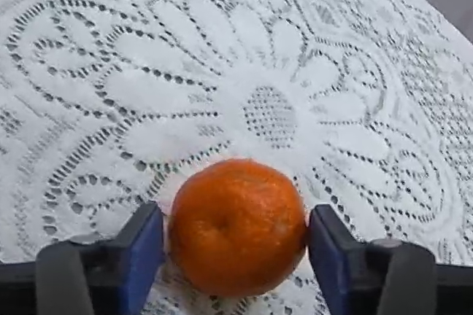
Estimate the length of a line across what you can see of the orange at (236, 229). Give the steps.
True size ≈ 3.9 cm
Edges: (234, 298), (239, 158)
Apparent size = √((239 - 234)² + (298 - 158)²) = 140 px
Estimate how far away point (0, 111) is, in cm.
17.1
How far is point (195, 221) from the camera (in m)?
0.14
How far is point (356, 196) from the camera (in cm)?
24.3
